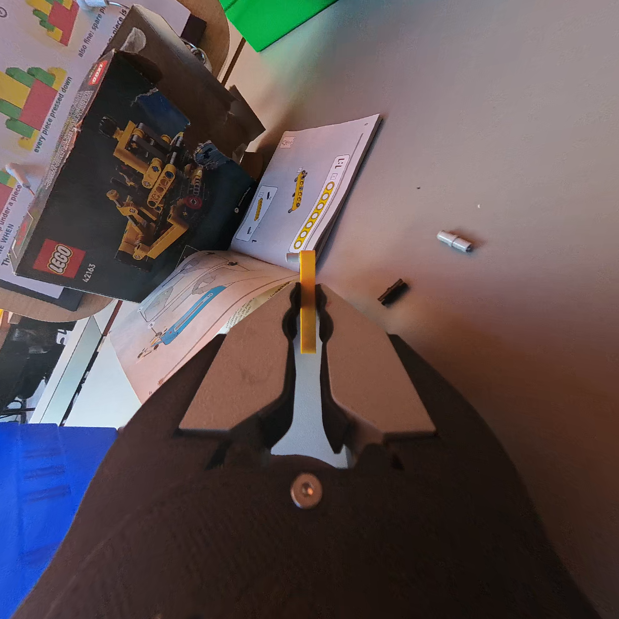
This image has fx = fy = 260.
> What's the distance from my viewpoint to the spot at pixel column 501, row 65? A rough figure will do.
14cm
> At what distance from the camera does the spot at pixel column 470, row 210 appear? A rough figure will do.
13cm
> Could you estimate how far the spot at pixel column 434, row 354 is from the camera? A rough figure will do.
12cm
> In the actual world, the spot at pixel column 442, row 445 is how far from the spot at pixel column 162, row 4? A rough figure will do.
38cm
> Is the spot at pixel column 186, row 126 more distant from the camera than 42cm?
no
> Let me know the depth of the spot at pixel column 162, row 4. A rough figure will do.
23cm
